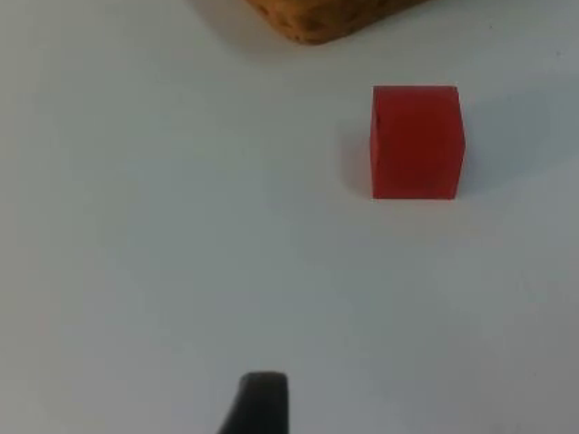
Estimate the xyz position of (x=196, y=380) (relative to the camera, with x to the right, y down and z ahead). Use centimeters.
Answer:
(-4.8, 8.4, 43.6)

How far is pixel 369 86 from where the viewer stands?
0.57m

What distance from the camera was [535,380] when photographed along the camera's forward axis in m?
0.44

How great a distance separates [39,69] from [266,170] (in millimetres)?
186

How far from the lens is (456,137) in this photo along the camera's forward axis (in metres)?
0.48

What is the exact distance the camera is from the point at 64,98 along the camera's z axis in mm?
569

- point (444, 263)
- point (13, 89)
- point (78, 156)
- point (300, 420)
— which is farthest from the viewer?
point (13, 89)

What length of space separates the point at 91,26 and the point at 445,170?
0.29 meters

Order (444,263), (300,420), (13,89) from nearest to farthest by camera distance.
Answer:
(300,420) → (444,263) → (13,89)

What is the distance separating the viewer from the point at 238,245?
0.49 m

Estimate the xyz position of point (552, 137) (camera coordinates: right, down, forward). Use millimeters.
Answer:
(166, -50, 543)

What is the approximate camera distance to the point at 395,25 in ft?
2.02

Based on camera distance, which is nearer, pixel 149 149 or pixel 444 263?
pixel 444 263

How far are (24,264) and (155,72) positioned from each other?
0.569ft

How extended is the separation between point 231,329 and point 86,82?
22.5 cm

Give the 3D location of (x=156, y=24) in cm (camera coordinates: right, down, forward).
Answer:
(-9.7, -14.2, 61.8)

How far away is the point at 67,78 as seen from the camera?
58.2cm

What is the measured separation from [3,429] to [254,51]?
12.08 inches

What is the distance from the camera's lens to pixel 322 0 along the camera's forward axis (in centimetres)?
53.3

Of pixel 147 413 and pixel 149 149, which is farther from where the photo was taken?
pixel 149 149

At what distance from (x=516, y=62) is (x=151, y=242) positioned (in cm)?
28.2

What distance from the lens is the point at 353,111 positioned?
560 millimetres

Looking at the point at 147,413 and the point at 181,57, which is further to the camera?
the point at 181,57
